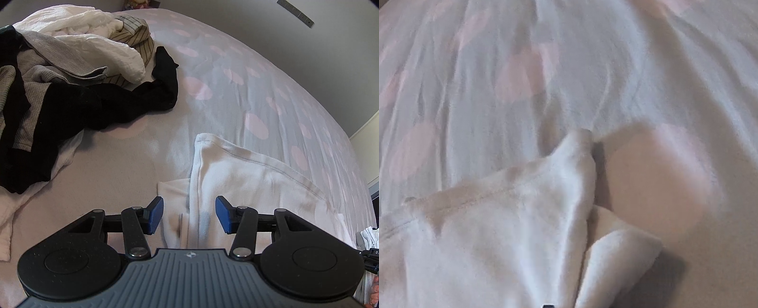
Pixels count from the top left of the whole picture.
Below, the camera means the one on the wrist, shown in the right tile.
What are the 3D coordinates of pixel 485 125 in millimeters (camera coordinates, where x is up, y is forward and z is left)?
(26, 315, 71)

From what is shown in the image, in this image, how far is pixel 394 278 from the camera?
0.268 metres

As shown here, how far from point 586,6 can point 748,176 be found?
0.776 feet

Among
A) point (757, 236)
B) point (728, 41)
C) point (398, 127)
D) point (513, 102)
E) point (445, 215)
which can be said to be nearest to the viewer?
point (757, 236)

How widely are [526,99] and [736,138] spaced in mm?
174

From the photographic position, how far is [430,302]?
23.5 cm

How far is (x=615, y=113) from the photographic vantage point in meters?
0.243

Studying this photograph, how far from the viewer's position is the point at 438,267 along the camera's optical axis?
24.3cm

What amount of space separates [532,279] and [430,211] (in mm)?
133

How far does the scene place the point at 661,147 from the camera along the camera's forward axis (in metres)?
0.210

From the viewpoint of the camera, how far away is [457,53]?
0.431m

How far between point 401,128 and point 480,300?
280 millimetres

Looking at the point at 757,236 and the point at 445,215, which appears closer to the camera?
the point at 757,236

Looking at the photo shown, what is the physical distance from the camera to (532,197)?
0.701 ft

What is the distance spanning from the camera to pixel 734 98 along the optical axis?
0.202m

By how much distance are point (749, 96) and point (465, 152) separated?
22.6cm

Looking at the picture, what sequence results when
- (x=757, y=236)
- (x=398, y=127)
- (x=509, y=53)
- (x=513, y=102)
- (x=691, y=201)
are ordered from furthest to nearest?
1. (x=398, y=127)
2. (x=509, y=53)
3. (x=513, y=102)
4. (x=691, y=201)
5. (x=757, y=236)

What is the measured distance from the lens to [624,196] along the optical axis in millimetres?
204

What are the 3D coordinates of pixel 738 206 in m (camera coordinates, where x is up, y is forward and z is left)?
(-0.023, 0.167, -0.083)

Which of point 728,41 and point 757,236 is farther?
point 728,41

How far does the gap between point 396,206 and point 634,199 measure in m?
0.242

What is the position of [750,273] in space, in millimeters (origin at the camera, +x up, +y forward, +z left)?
(-51, 147, -83)

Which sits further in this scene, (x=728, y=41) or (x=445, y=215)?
(x=445, y=215)
